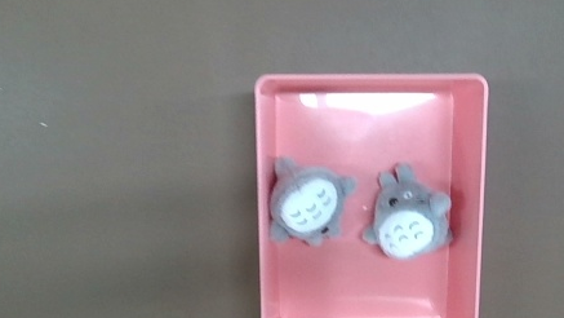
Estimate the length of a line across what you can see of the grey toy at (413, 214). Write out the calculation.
Actual size ≈ 8.9 cm
Endpoints: (401, 258), (422, 185)
Size in the image = √((422 − 401)² + (258 − 185)²) = 76 px
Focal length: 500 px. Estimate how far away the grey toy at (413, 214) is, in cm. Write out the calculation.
Depth = focal length × actual size / size in the image = 500 × 8.9 / 76 = 58.6 cm
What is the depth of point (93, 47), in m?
0.596
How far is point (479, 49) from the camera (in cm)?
59.9
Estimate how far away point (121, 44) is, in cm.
59.6
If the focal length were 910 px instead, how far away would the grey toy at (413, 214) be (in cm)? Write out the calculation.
Depth = focal length × actual size / size in the image = 910 × 8.9 / 76 = 106.6 cm
